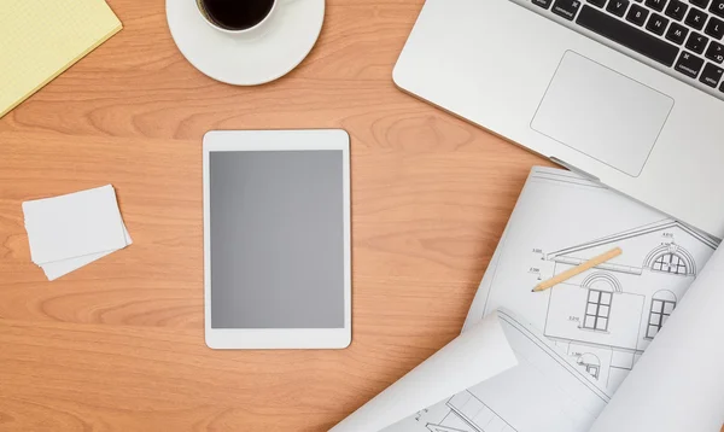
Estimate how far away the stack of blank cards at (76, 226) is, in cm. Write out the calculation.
Opposite edges: (28, 246), (121, 215)
True span parallel to the image plane ≈ 9.5 cm
Span in the image = √((121 − 28)² + (246 − 215)²) = 98 px
Focal length ≈ 740 px
Distance = focal length × true span / span in the image = 740 × 9.5 / 98 = 71.7 cm
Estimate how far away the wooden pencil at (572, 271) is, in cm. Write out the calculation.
Opposite edges: (532, 291), (621, 249)
True span parallel to the image plane ≈ 9.2 cm
Span in the image = √((621 − 532)² + (291 − 249)²) = 98 px
Distance = focal length × true span / span in the image = 740 × 9.2 / 98 = 69.5 cm
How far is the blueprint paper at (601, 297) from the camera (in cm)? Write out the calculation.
Opposite edges: (501, 234), (671, 311)
True span parallel to the image plane ≈ 17.5 cm
Span in the image = √((671 − 501)² + (311 − 234)²) = 187 px
Distance = focal length × true span / span in the image = 740 × 17.5 / 187 = 69.3 cm
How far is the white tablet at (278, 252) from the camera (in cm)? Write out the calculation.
Opposite edges: (276, 130), (276, 349)
True span parallel to the image plane ≈ 21.1 cm
Span in the image = 349 − 130 = 219 px
Distance = focal length × true span / span in the image = 740 × 21.1 / 219 = 71.3 cm
